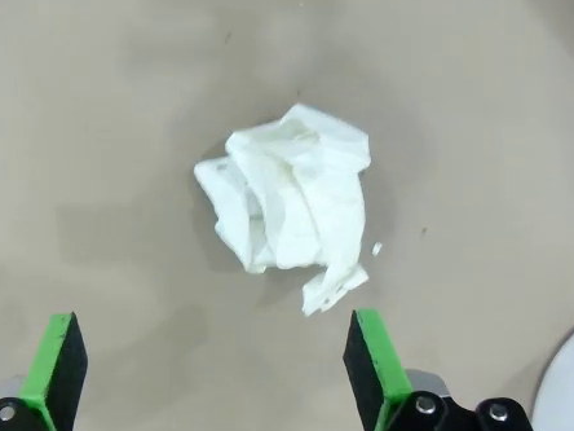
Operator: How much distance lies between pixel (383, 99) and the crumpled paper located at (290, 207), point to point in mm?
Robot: about 62 millimetres
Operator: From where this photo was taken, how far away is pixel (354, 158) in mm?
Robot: about 183 millimetres
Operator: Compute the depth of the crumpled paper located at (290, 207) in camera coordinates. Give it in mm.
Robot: about 186 millimetres
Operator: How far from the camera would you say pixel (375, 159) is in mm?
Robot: about 204 millimetres
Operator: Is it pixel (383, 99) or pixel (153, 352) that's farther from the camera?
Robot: pixel (153, 352)
